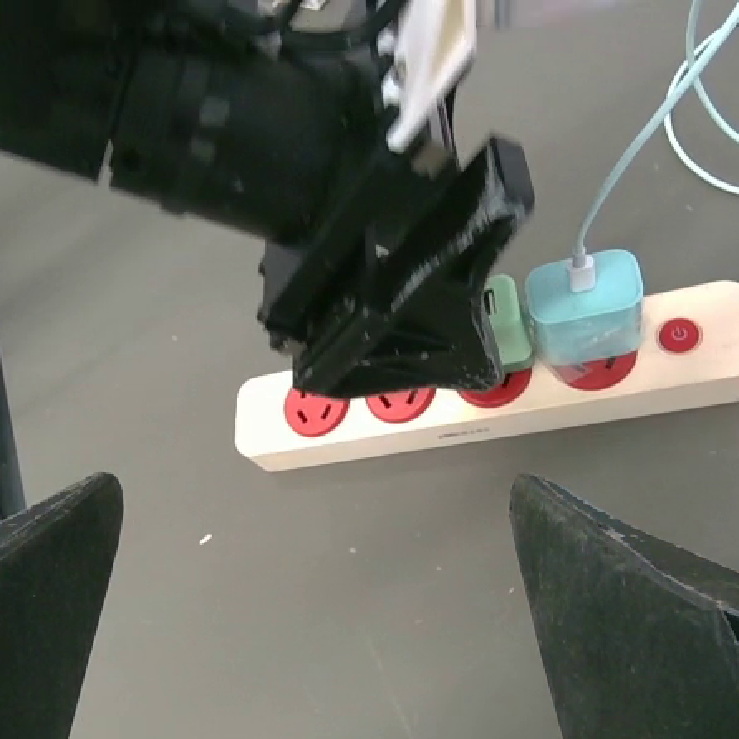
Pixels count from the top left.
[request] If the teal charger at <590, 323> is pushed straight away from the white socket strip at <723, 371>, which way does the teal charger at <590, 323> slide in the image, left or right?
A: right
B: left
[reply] B: left
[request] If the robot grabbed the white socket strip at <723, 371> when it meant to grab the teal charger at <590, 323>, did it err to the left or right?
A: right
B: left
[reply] A: right
